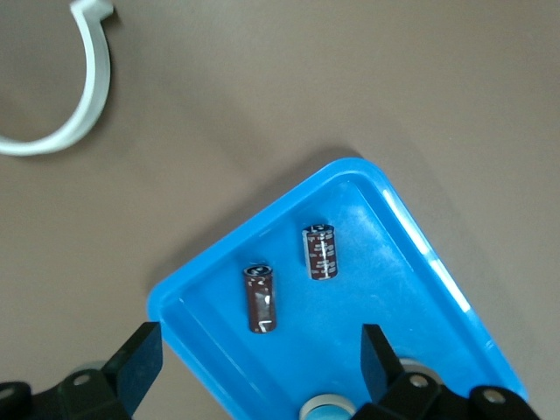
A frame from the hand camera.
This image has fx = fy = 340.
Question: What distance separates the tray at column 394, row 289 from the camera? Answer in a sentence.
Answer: Its depth is about 34 cm.

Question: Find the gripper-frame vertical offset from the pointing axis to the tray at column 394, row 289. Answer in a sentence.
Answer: Shift 3 cm down.

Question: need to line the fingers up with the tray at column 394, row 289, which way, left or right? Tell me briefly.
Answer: Easy: right.

